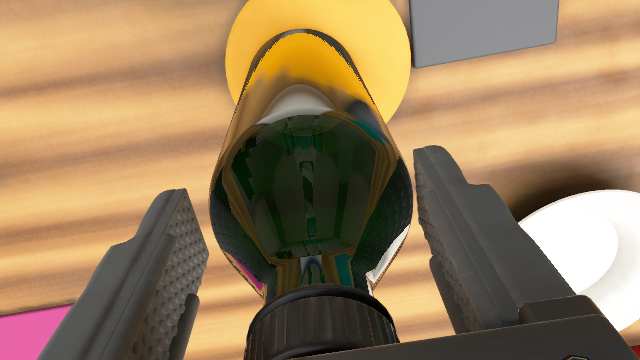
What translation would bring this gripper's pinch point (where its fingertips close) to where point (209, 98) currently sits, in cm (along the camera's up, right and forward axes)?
(5.9, -6.4, 12.7)

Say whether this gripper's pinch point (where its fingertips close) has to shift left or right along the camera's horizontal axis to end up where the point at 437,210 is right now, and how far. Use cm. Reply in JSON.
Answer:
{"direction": "right", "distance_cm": 3.4}

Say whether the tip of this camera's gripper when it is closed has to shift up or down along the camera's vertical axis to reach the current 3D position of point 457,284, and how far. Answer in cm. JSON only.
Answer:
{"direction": "down", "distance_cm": 1.7}

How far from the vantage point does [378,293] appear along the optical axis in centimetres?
36.5

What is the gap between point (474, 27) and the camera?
0.26 meters

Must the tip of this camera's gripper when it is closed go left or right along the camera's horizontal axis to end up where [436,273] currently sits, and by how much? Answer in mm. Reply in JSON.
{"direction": "right", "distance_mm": 37}

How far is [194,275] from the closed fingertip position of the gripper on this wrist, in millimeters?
43

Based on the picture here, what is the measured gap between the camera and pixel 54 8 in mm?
251

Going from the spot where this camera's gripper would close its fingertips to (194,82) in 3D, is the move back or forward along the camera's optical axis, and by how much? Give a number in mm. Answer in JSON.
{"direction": "forward", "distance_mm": 121}

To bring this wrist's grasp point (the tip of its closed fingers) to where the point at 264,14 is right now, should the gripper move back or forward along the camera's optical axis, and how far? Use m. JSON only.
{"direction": "forward", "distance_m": 0.097}

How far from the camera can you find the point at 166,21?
25.7 cm

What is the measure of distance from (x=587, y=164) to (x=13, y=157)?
388 mm

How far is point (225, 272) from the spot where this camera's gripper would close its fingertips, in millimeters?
214

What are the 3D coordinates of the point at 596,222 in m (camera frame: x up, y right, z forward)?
(-0.032, 0.206, 0.335)

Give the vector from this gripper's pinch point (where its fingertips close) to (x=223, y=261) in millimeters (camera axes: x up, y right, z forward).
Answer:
(-54, -68, 188)

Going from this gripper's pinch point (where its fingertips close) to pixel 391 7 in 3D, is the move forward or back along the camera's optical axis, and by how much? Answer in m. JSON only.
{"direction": "forward", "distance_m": 0.099}

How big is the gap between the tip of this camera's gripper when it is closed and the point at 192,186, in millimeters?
176

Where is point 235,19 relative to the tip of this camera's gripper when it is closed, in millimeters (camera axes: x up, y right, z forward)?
(100, -44, 105)

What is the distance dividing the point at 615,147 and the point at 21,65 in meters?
0.39

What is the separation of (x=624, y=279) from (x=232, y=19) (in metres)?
0.34
